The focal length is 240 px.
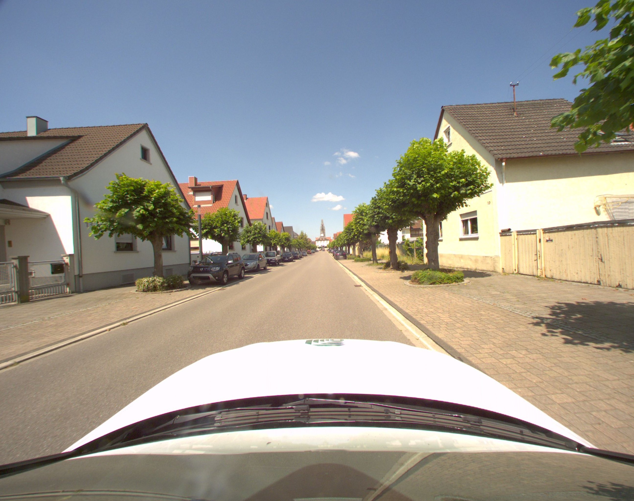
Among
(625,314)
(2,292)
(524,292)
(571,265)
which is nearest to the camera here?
(625,314)

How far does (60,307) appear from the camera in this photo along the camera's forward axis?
7879 millimetres

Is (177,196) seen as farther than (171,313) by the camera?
Yes

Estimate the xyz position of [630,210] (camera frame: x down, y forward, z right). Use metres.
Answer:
(-1.63, 10.05, 13.11)

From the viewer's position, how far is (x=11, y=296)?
8177mm

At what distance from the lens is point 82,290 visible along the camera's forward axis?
10.3 metres

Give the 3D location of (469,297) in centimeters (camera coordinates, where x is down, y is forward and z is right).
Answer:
(129, 642, 402)

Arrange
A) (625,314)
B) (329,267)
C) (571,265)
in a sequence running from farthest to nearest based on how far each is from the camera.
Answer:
(329,267) → (571,265) → (625,314)

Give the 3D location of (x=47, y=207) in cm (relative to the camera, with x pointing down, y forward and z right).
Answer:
(-175, 1021, -1179)

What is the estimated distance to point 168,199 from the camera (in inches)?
396

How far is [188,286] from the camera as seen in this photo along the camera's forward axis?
11418mm

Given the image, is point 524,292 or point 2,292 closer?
point 524,292

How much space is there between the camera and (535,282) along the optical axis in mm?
7481

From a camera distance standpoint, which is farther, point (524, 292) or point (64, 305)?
point (64, 305)

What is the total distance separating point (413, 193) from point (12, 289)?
14055 millimetres

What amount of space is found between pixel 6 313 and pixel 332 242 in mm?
69284

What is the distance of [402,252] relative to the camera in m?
24.4

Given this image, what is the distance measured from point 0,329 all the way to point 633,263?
15255 millimetres

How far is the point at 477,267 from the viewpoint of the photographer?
11.7m

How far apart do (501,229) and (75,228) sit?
60.1 ft

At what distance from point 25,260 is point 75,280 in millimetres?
1953

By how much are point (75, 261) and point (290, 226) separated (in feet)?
224

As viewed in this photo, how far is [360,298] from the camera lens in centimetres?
743
